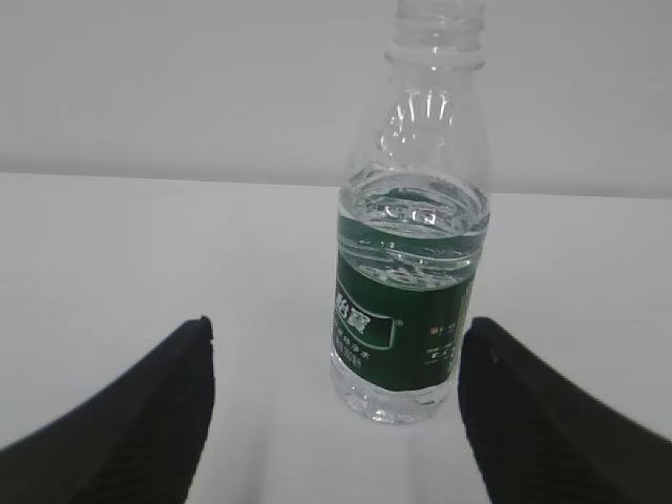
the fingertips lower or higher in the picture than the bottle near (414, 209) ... lower
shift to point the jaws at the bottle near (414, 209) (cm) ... right by 3, up by 0
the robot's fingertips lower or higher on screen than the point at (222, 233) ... lower
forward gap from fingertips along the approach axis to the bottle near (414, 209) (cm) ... 7
